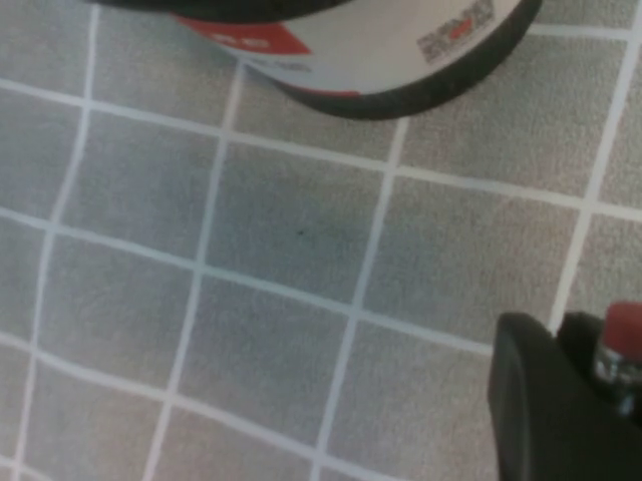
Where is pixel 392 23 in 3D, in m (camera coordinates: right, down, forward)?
(0.014, -0.038, 0.104)

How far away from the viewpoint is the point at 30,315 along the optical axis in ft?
0.647

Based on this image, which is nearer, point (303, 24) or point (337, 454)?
point (303, 24)

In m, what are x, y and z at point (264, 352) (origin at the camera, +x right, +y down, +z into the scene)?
(-0.014, 0.030, 0.173)

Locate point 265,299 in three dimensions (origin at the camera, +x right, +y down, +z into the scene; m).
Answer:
(-0.014, 0.015, 0.172)

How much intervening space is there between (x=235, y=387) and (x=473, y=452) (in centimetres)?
6.8

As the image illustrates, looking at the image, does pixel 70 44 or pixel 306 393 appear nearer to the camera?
pixel 306 393

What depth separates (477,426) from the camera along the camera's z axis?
15.5cm

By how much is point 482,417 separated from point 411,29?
3.85 inches

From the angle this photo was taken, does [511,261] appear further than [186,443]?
No

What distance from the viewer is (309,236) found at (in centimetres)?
16.8

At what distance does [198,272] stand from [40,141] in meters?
0.069

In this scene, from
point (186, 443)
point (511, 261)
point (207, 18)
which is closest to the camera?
point (207, 18)

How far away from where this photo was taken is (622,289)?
0.475ft

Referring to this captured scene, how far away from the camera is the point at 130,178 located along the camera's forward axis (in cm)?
18.5

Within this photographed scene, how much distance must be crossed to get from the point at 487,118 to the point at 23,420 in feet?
0.558

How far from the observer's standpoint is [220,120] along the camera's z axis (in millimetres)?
176

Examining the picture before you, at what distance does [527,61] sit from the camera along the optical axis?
0.493 feet

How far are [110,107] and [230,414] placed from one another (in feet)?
0.327

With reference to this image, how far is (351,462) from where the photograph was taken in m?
0.165

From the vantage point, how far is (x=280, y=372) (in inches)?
6.74

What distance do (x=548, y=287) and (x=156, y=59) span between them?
0.419 feet

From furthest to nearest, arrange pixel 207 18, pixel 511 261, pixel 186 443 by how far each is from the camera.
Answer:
pixel 186 443
pixel 511 261
pixel 207 18
